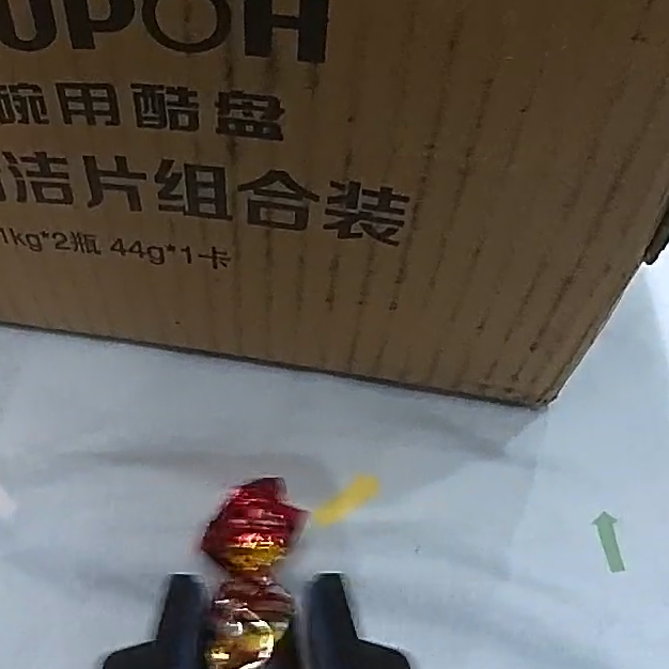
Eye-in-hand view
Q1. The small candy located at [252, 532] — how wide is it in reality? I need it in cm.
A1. 1.5cm

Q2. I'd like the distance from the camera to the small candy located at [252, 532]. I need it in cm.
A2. 12.3cm

